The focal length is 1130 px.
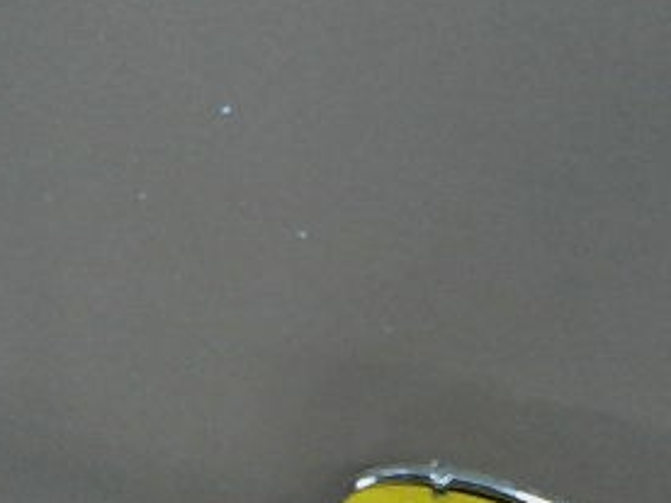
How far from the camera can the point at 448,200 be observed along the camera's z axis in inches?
6.97

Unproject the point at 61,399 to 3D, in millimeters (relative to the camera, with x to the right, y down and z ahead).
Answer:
(-43, 23, 181)

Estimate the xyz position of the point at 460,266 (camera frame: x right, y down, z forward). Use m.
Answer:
(0.020, 0.002, 0.179)

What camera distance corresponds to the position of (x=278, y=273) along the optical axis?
0.179m

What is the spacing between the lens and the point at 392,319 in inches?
7.10

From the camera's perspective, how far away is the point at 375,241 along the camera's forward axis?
17.8 cm

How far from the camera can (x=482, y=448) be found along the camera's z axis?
0.605 ft

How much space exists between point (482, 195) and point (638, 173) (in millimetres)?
25

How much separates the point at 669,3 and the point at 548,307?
0.051 m

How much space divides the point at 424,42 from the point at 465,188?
0.93 inches

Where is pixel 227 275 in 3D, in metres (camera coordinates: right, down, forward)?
(-0.017, 0.004, 0.178)

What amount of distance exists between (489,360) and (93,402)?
63 mm

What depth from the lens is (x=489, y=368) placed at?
0.182m

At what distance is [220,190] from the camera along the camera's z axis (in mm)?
176

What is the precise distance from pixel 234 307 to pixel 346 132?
33mm

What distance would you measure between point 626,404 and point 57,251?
0.093 meters

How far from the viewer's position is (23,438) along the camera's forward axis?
182 millimetres

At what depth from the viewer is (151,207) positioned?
0.578 ft
